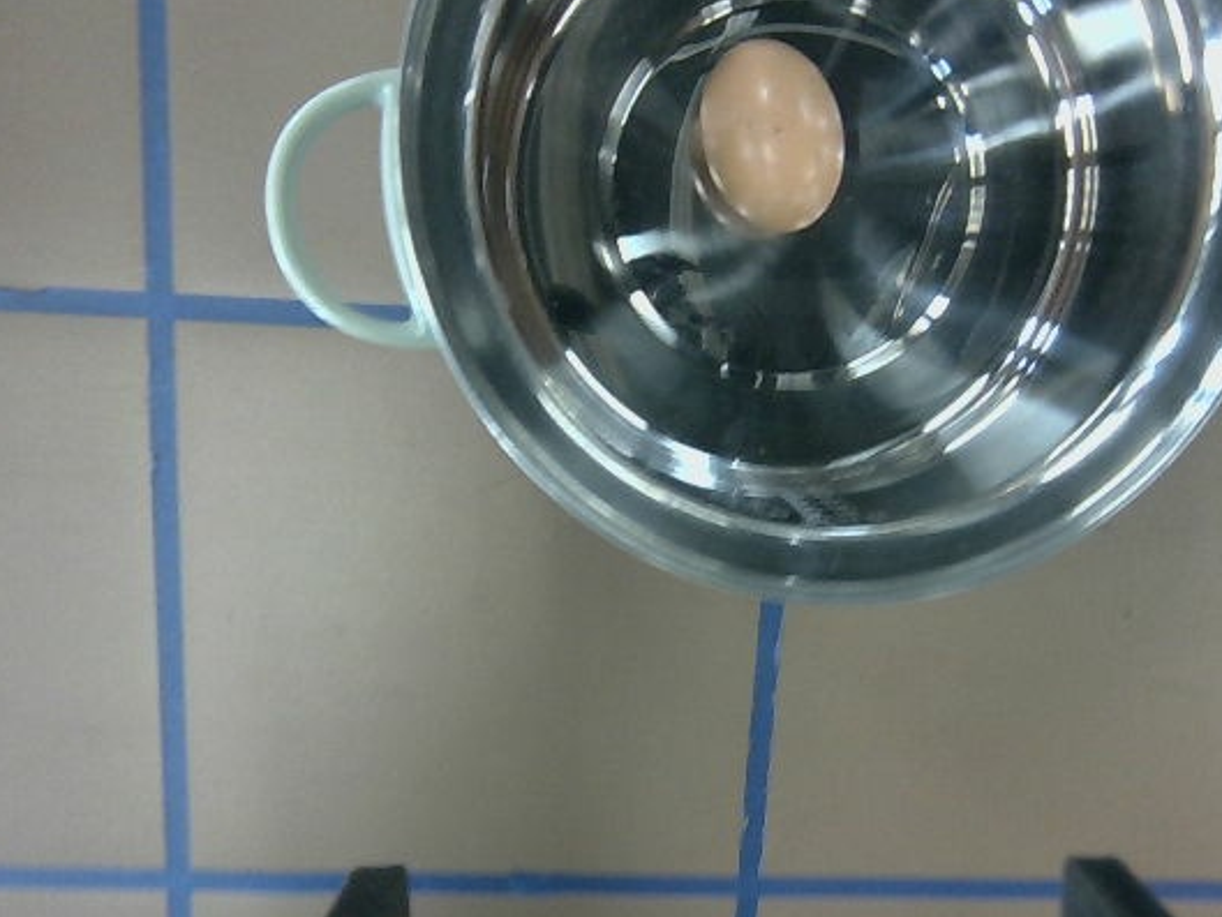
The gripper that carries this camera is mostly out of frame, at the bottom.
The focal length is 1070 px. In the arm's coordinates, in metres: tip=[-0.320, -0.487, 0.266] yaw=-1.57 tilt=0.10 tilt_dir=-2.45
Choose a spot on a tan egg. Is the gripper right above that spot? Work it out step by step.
Tan egg: at (768, 107)
Where the gripper would land: (632, 527)
Error right in the picture ~ 0.038 m
Error up in the picture ~ 0.145 m
Picture right, in the arm's axes = (cos(yaw), sin(yaw)) = (cos(-1.57), sin(-1.57)) = (0.001, -1.000)
Picture up, in the arm's axes = (-sin(yaw), cos(yaw)) = (1.000, 0.001)
Move = error right * picture right + error up * picture up = 0.038 * (0.001, -1.000) + 0.145 * (1.000, 0.001) = (0.145, -0.038) m
Target = tip + move = (-0.320, -0.487) + (0.145, -0.038) = (-0.175, -0.525) m
Length of the move = sqrt(0.145**2 + (-0.038)**2) = 0.150 m
Lined up (within 0.02 m)? 0.150 >= 0.02, so no
